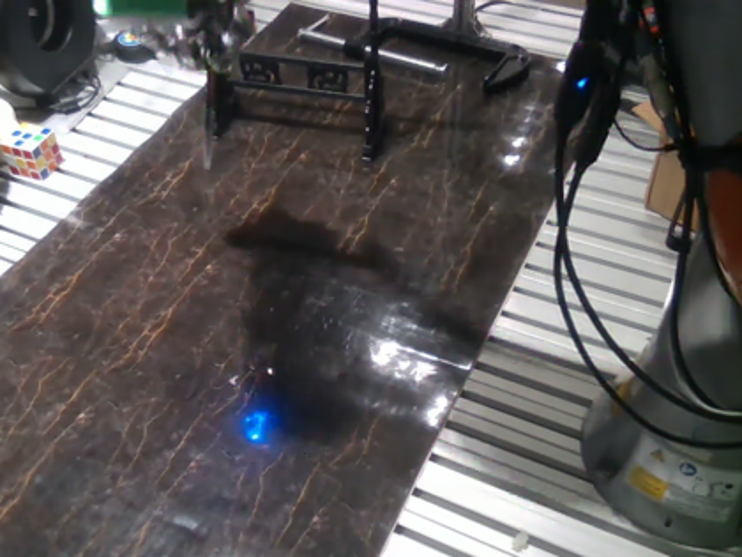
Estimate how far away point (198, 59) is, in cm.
90.3
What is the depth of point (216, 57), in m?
0.892
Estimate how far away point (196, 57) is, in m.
0.903
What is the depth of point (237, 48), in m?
0.869
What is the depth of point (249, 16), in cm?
84.1
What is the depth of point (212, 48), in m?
0.862
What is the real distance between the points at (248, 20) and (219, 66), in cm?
9.0
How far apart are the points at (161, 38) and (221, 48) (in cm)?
6.4
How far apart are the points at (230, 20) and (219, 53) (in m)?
0.059
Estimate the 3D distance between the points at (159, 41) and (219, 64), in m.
0.074
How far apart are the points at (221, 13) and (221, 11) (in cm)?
0.2
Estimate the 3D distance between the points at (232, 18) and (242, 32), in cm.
1.8
